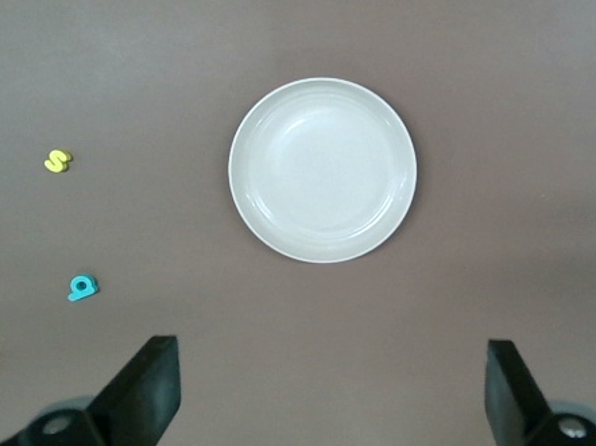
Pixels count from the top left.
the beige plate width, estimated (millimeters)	200
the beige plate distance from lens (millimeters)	571
